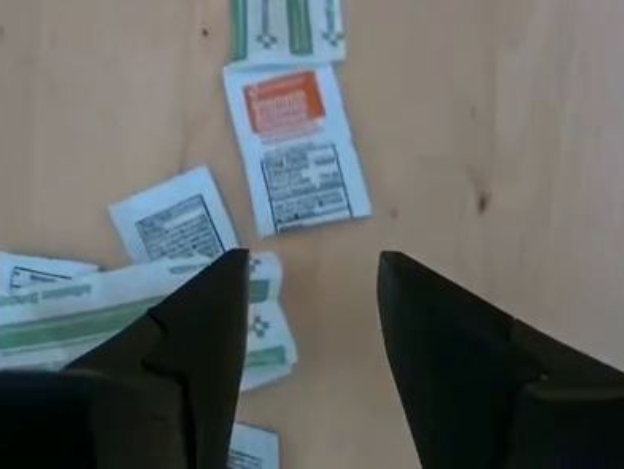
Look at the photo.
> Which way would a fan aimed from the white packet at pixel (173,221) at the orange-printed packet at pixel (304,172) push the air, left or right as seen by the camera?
Right.
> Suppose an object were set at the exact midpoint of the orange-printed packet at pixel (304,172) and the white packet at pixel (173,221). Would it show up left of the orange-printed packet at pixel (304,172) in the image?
Yes.
